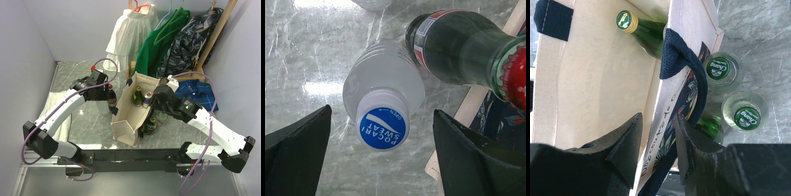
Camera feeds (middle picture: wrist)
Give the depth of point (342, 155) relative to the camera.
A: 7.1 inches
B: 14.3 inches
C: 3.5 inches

B

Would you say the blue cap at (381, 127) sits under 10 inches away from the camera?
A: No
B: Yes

B

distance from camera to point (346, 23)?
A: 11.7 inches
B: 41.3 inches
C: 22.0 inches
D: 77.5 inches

A

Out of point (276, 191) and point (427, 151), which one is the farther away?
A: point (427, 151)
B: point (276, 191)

A

